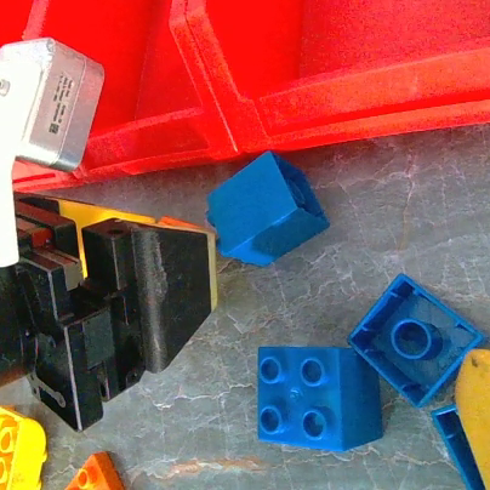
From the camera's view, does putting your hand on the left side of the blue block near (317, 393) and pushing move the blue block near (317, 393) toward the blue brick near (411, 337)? yes
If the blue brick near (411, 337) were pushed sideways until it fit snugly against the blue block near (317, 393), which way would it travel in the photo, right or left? left
